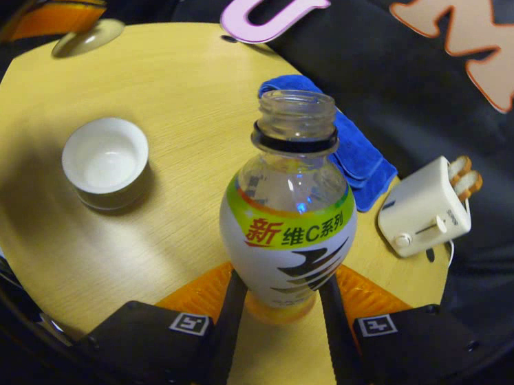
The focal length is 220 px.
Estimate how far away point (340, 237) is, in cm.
8.3
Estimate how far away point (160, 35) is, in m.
0.389
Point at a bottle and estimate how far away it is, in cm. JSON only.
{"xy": [287, 211], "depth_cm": 7.7}
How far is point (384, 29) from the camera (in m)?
0.401
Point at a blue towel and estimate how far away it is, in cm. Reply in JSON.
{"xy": [367, 170], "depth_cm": 44.1}
